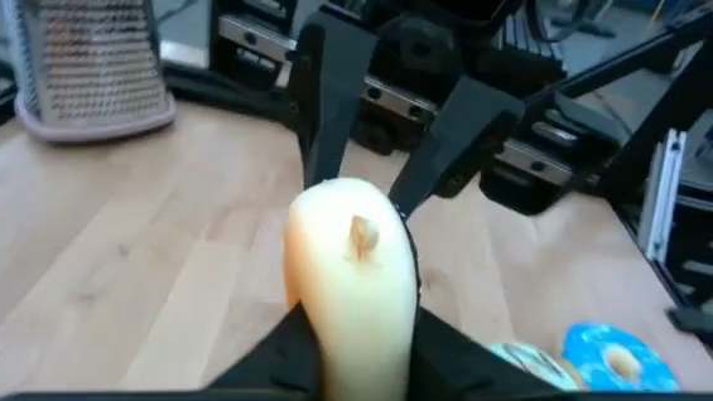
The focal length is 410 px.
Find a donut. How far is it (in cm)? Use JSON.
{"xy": [616, 363], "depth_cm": 29.8}
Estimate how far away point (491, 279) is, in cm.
38.6
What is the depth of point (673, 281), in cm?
42.8
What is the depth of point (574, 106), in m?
0.170
